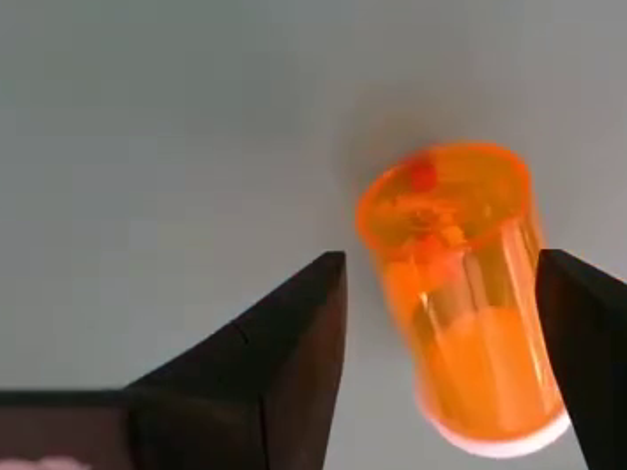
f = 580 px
pixel of the orange bottle = (458, 287)
